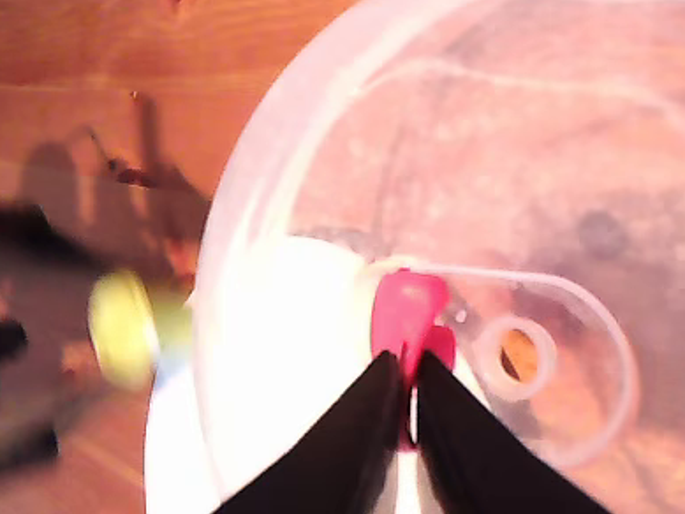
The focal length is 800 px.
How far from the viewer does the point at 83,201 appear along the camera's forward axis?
44.8 cm

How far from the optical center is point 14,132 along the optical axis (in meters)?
0.506

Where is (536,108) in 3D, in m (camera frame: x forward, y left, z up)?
(0.217, -0.054, 0.041)

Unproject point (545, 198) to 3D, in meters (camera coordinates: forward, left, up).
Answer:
(0.222, -0.057, 0.017)

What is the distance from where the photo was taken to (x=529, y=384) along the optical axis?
0.236 m

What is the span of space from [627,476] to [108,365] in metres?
0.164

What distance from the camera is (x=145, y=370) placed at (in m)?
0.267

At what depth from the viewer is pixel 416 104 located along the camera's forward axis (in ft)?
0.731

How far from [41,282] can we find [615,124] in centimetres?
19.3

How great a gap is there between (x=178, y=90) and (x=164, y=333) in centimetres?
15.5

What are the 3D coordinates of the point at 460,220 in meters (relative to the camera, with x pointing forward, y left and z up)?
(0.230, -0.034, 0.010)

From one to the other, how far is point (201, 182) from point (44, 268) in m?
0.102

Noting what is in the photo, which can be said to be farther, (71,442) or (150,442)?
(71,442)

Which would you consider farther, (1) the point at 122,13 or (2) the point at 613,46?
(1) the point at 122,13

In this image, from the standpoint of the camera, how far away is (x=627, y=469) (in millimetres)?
221

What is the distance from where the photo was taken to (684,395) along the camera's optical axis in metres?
0.208

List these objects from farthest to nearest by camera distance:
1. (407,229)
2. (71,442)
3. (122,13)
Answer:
(71,442) > (122,13) > (407,229)

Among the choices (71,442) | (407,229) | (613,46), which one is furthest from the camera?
(71,442)

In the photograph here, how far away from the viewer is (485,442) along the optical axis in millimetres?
98

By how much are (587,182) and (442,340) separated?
10.7 cm

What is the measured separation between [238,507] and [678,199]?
15.8 centimetres

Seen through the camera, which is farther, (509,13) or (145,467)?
(145,467)

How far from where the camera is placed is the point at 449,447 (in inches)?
3.84
